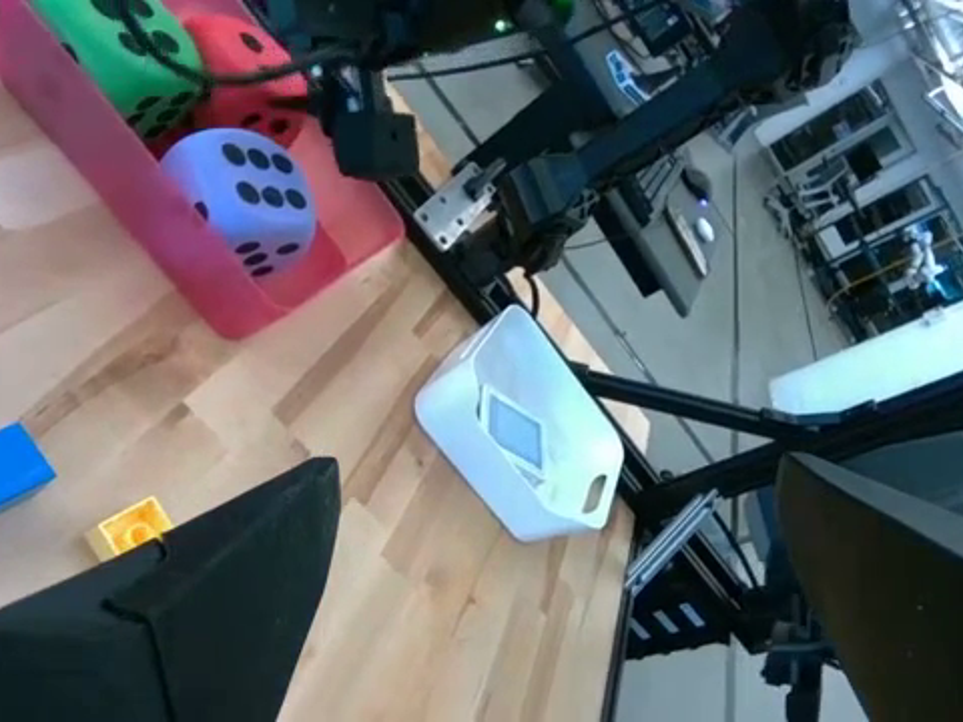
remaining stroke from fingertips to the small yellow block at x=131, y=520 (meters):
0.196
the small yellow block at x=131, y=520 lateral offset from jaws (meters; positive means right):
-0.209
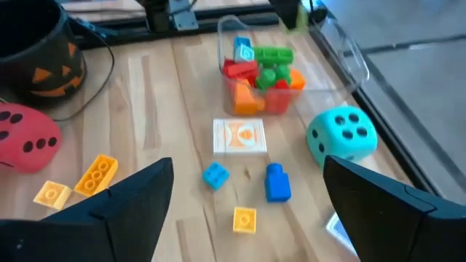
remaining stroke from fingertips to the teal die at x=342, y=133 (meters):
0.247
the small green plastic block at x=266, y=80 lateral offset from jaws (meters; positive means right):
0.050
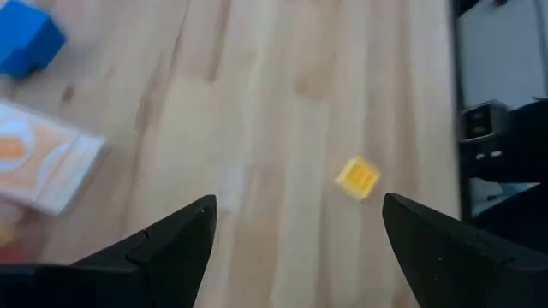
remaining stroke from fingertips to the blue four-stud block at x=31, y=35 (meters):
0.148
the blue four-stud block at x=31, y=35 lateral offset from jaws (meters; count right as positive):
-0.212
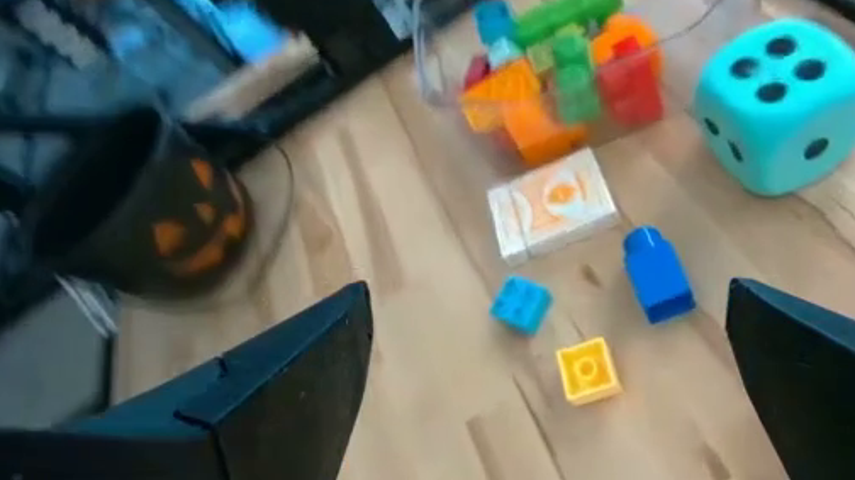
remaining stroke from fingertips to the small yellow block at x=589, y=375 (meters):
0.194
the light-blue block at x=786, y=92 lateral offset from jaws (meters; positive means right):
0.153
